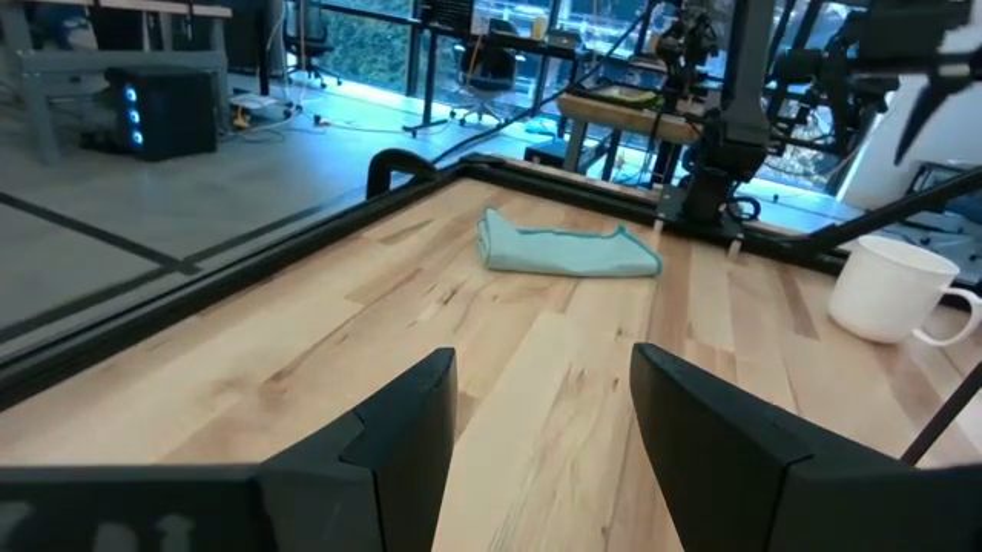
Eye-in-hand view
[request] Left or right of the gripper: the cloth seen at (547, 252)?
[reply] Right
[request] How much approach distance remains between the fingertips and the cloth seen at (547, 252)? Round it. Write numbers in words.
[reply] Forty-three centimetres
